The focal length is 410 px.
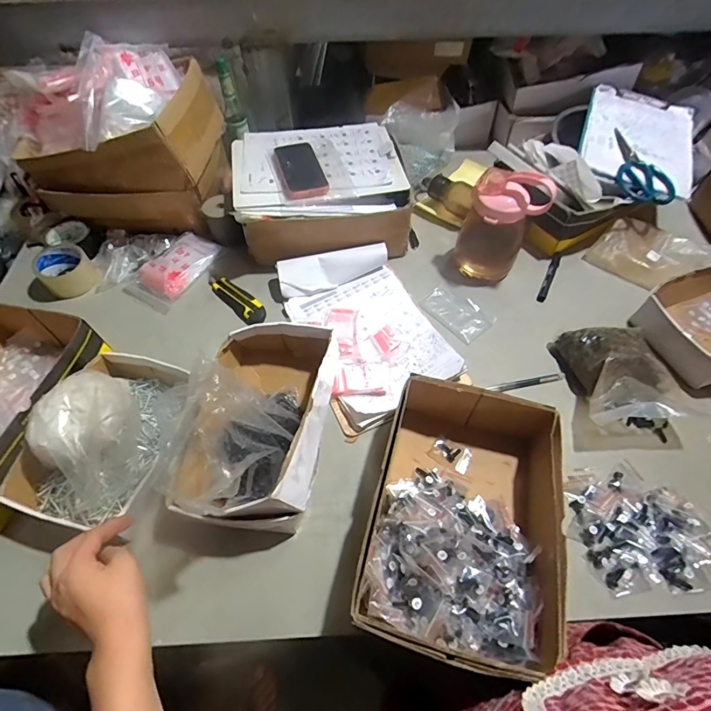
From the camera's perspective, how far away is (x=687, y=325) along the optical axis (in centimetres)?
73.5

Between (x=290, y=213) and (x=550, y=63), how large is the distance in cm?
101.7

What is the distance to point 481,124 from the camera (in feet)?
3.725

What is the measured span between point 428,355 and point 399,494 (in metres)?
0.245

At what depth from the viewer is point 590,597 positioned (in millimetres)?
516

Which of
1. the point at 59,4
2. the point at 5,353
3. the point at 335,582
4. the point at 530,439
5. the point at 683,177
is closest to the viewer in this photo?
the point at 335,582

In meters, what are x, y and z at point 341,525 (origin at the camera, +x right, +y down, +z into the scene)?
(-0.019, 0.231, 0.550)

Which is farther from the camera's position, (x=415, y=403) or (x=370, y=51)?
(x=370, y=51)

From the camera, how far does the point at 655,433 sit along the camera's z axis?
0.626 meters

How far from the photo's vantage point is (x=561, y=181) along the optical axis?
0.799 m

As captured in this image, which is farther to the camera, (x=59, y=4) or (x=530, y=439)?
(x=59, y=4)

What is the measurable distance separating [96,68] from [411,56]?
0.710 m

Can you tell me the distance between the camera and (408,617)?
0.451m

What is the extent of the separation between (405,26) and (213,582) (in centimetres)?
115.7

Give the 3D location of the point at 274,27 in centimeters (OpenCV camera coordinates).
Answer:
(-16.3, -66.5, 82.3)

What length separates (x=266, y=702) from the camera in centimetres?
107.5

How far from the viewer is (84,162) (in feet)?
2.430

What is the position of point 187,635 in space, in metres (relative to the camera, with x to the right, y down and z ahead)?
(-0.197, 0.328, 0.476)

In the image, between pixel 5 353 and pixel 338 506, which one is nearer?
pixel 338 506

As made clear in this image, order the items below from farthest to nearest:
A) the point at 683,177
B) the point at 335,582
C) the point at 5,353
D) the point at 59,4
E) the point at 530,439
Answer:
the point at 683,177 → the point at 59,4 → the point at 5,353 → the point at 530,439 → the point at 335,582

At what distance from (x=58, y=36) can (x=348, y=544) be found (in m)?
1.084

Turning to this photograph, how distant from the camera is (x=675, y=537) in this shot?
529mm

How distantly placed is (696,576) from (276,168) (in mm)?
914
